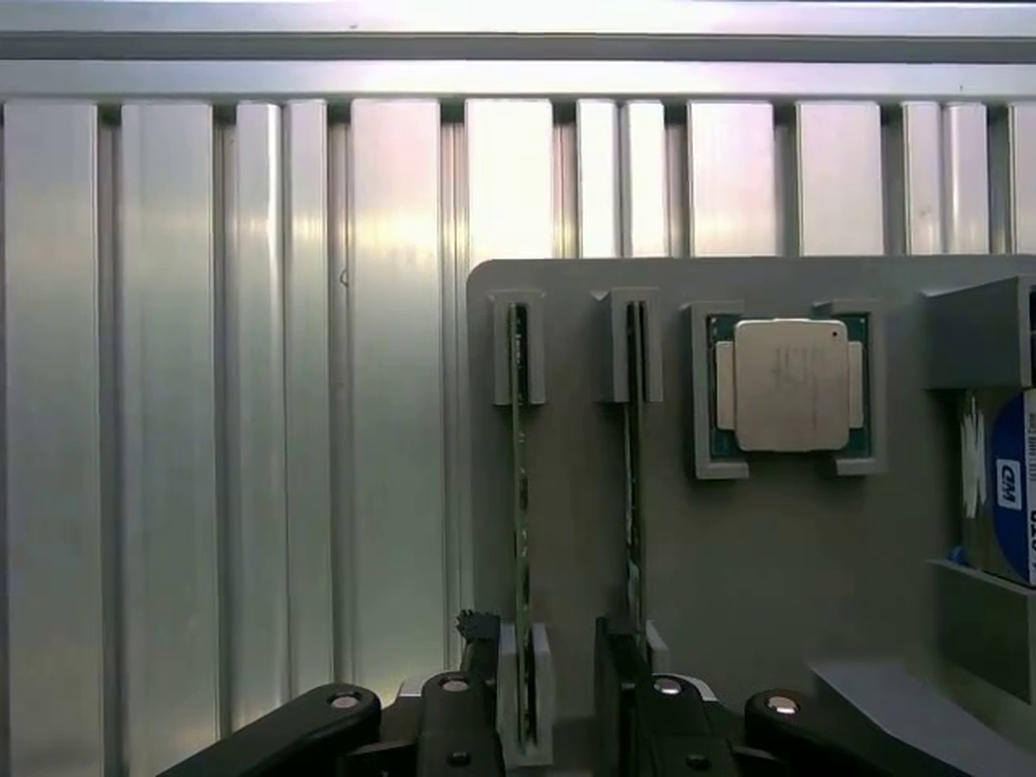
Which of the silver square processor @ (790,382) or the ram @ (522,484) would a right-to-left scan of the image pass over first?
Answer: the silver square processor
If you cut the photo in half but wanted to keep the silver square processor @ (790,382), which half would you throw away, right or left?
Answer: left
